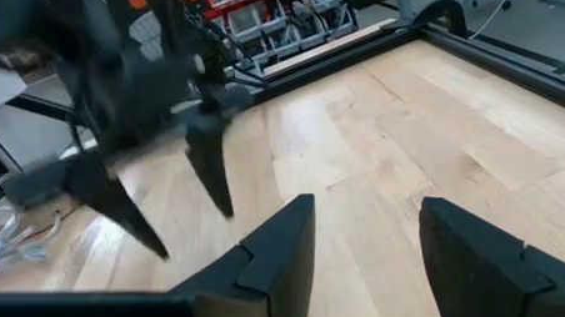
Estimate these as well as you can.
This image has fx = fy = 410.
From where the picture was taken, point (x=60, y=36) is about 25.5 cm away.
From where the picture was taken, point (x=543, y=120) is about 37.4 cm away.
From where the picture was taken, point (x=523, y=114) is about 39.6 cm away.
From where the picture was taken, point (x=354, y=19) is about 238.0 cm away.
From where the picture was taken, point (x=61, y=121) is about 68.8 cm away.
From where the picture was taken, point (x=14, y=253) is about 55.4 cm away.
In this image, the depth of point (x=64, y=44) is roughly 26.1 cm.
